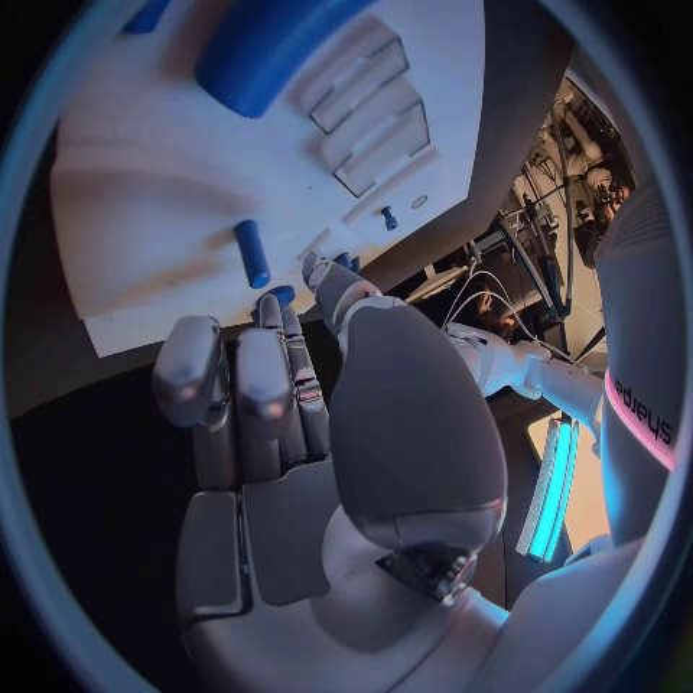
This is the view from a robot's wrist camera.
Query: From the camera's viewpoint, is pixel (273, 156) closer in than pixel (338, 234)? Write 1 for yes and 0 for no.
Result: 1
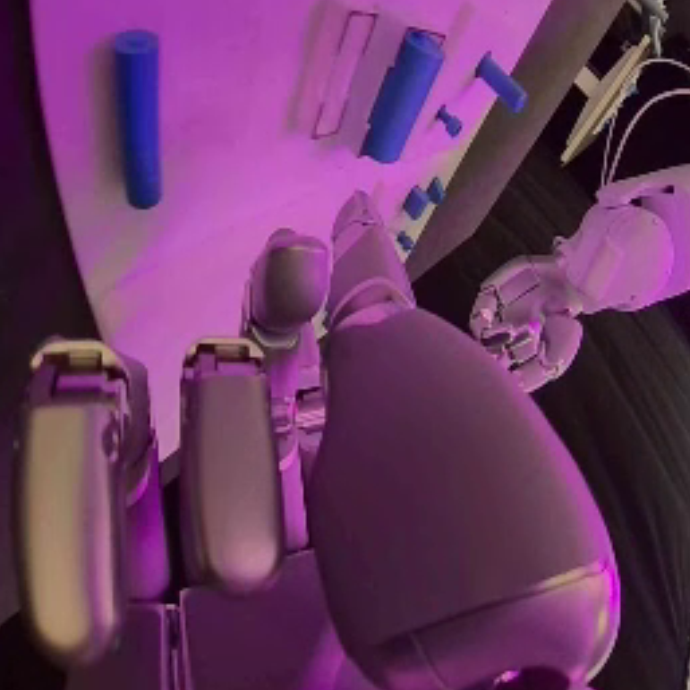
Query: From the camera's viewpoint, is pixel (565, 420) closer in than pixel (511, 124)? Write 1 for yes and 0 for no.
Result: 0
